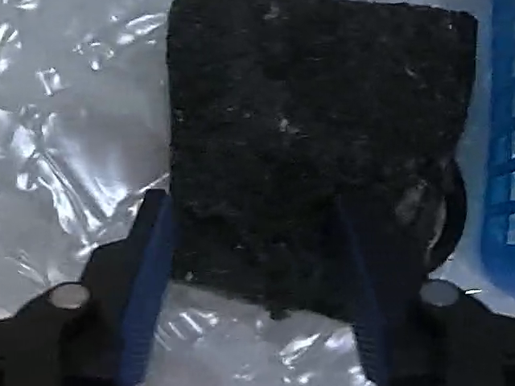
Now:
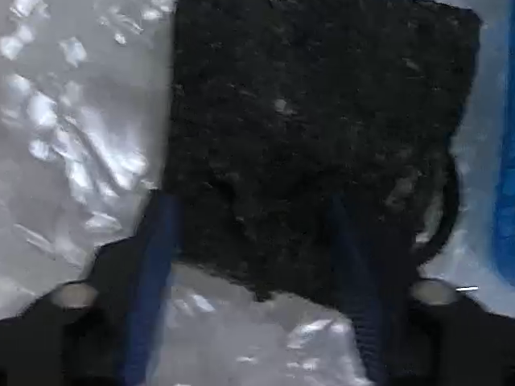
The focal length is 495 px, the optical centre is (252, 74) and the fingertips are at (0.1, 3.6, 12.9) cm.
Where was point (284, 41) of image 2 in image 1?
[282, 59]
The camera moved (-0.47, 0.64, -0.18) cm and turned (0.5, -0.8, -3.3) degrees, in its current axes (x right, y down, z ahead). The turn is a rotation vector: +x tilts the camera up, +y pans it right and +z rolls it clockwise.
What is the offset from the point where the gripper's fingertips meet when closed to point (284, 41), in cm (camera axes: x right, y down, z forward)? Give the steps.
Same point in image 1: (282, 59)
Lens distortion: small
Corrected for the turn = (282, 59) rotated by (-0.5, 0.8, 3.3) degrees = (290, 65)
Parallax in y = 65 - 41 = 24 px
Pixels from centre = 65 - 74 = -9 px
Depth = (focal length × move down - pixels from centre × move ahead) / parallax = (495 × 0.64 - (-9) × (-0.18)) / 24 = (316.8 - 1.62) / 24 = 315.18 / 24 = 13.1 cm
Right of the camera = (x - centre x) × depth / focal length = (284 - 252) × 13.1 / 495 = 0.8 cm
Down from the camera = (y - centre y) × depth / focal length = (41 - 74) × 13.1 / 495 = -0.9 cm
From the fingertips = (right, down, depth) - fingertips = (0.8, -0.9, 13.1) - (0.1, 3.6, 12.9) = (0.7, -4.5, 0.2) cm
Between the fingers? no
